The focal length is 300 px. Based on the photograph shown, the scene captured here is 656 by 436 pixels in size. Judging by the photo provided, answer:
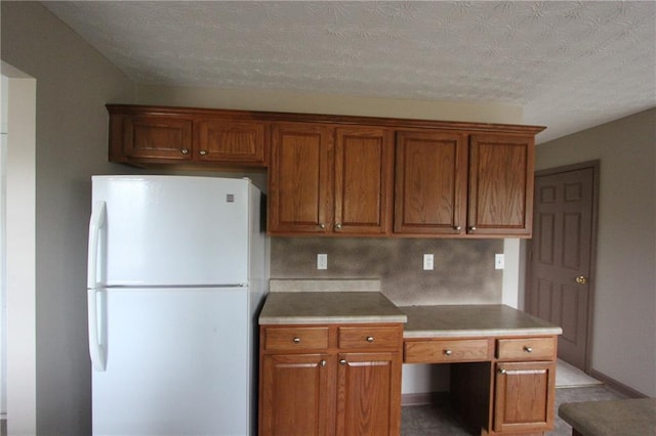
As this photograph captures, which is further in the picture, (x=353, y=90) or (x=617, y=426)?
(x=353, y=90)

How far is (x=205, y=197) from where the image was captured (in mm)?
1512

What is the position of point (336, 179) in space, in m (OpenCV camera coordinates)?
(0.06, -0.26, 2.02)

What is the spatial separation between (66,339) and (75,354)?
4.9 inches

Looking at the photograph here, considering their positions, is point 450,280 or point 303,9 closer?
point 303,9

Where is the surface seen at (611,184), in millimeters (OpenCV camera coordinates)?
(2617, -308, 2770)

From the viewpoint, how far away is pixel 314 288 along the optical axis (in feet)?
7.52

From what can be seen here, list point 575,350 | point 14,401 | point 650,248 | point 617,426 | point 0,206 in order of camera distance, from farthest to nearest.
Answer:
point 575,350
point 650,248
point 0,206
point 14,401
point 617,426

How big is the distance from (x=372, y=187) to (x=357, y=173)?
0.47 feet

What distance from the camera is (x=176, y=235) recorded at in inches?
58.7

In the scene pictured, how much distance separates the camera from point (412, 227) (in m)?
2.08

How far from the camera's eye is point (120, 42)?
1638 millimetres

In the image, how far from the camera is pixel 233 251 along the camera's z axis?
154 cm

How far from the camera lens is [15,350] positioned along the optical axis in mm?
1328

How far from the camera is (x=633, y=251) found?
254cm

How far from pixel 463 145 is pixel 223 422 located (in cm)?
222

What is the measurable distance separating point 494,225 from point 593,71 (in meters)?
1.09

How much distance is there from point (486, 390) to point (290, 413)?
4.12 feet

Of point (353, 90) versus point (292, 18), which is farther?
point (353, 90)

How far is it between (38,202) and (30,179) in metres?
0.10

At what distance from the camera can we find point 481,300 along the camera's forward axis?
2.42 meters

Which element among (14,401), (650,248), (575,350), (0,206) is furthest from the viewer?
(575,350)

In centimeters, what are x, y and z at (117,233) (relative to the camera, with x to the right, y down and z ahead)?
(-103, 8, 146)
